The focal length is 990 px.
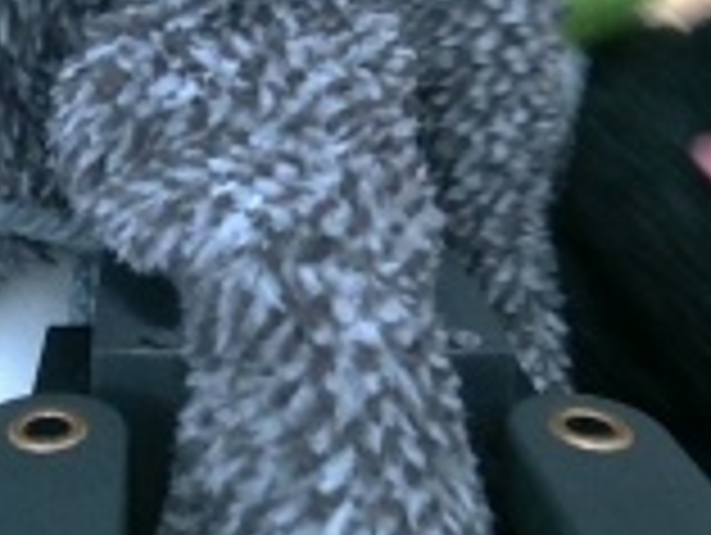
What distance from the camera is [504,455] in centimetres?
7.9

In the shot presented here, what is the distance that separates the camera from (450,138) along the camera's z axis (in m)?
0.105

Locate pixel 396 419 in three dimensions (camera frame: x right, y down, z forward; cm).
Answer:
(0.3, 1.1, 7.2)

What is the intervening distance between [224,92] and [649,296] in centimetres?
6.4

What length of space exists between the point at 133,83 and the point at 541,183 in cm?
4.6

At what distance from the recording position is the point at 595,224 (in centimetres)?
10.8

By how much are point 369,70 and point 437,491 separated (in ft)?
0.118

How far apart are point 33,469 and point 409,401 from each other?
27 mm

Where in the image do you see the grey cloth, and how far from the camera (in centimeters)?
[219,129], 8.2 centimeters

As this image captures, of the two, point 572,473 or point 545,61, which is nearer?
point 572,473

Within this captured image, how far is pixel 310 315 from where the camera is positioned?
2.95 inches

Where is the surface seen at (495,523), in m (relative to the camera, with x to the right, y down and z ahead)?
(0.010, 0.019, 0.077)

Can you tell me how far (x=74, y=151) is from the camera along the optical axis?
85mm

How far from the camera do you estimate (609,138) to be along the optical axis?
0.111 meters

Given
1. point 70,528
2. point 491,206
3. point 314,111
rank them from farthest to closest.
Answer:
point 491,206
point 314,111
point 70,528

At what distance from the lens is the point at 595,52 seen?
0.130 metres

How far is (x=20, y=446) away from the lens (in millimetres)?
69

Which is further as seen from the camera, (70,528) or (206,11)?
(206,11)
